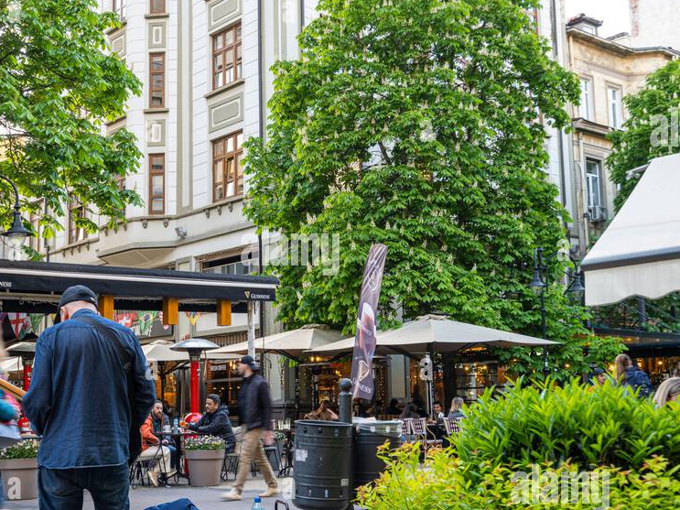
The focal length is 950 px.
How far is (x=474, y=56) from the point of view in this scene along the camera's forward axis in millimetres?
25951

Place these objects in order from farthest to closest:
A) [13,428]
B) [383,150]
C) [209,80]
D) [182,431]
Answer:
[209,80]
[383,150]
[182,431]
[13,428]

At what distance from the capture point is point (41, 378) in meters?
5.20

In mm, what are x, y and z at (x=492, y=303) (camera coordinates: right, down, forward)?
(3940, 1263, 24743)

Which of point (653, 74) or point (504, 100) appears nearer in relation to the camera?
point (504, 100)

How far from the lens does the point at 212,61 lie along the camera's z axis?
33900mm

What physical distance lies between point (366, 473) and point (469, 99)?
1976cm

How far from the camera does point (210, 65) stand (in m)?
33.9

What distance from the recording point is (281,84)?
2623 centimetres

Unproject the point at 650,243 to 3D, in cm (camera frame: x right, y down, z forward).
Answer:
(299, -11, 934)

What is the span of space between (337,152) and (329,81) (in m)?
1.86

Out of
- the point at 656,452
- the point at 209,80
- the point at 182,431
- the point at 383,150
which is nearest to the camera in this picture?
the point at 656,452

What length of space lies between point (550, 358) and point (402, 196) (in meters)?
6.16

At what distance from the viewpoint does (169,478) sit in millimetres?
18479

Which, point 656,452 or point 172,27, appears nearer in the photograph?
point 656,452

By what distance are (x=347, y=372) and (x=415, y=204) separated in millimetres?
7104

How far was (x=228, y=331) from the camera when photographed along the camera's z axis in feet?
105

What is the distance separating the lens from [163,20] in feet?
117

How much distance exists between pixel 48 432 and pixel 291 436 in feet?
47.5

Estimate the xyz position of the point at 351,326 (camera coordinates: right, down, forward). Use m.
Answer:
(0.30, 1.82, 24.18)

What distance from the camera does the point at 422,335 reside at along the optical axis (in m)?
19.9

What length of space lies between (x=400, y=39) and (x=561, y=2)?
1585cm
